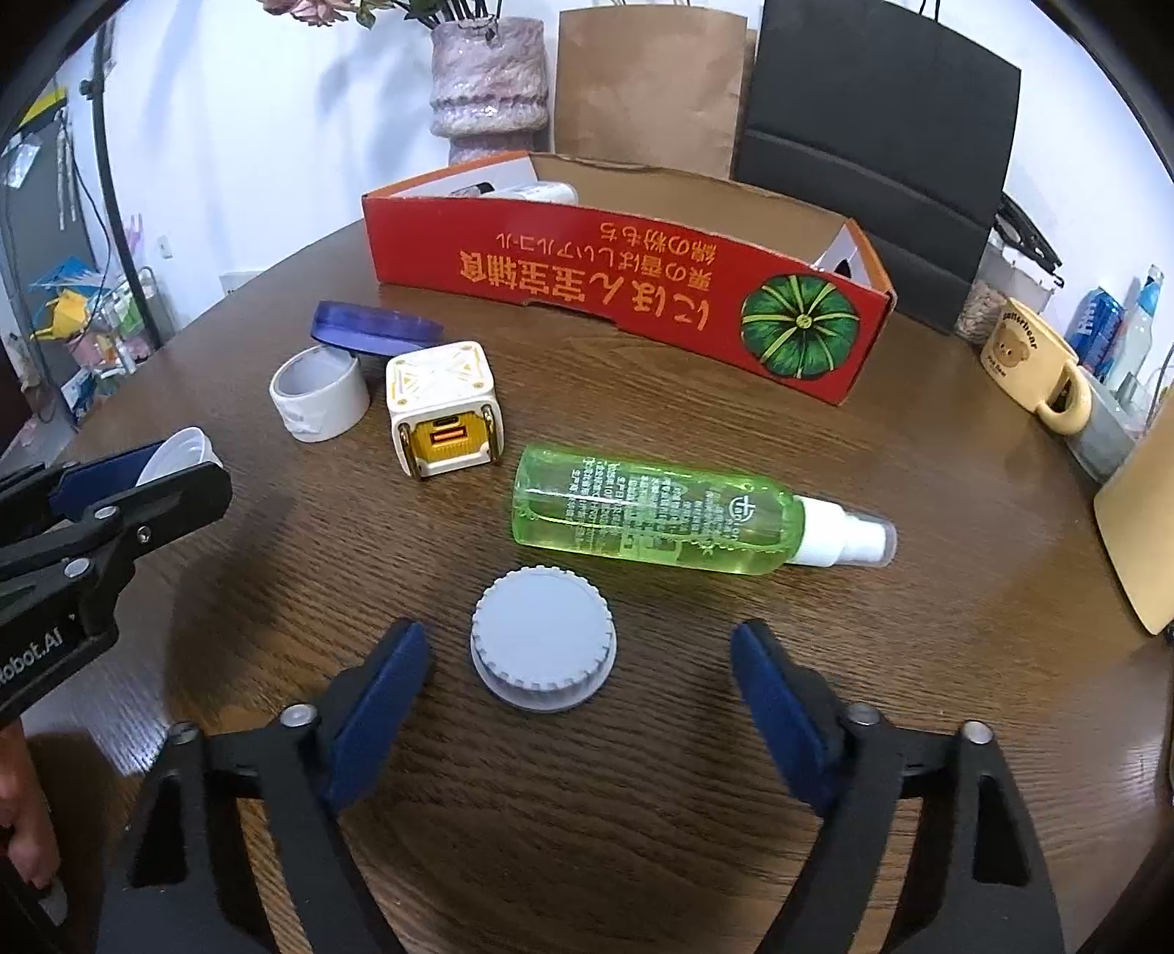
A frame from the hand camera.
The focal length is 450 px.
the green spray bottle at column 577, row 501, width Somewhere near 2.8 centimeters.
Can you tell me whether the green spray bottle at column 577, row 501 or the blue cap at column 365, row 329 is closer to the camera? The nearer one is the green spray bottle.
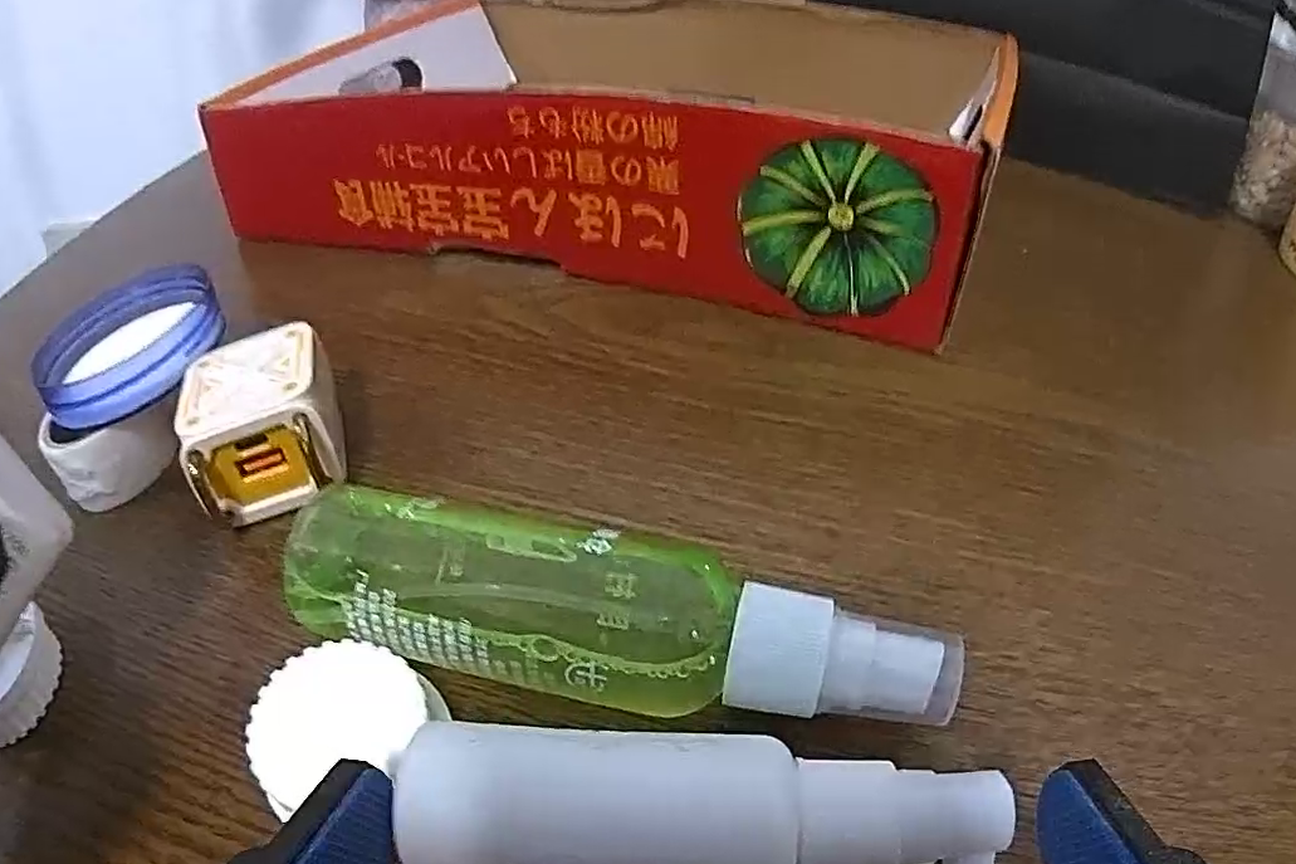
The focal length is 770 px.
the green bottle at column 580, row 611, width Somewhere near 3.1 centimeters.
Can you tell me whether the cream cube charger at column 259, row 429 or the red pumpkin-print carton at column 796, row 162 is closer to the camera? The nearer one is the cream cube charger.
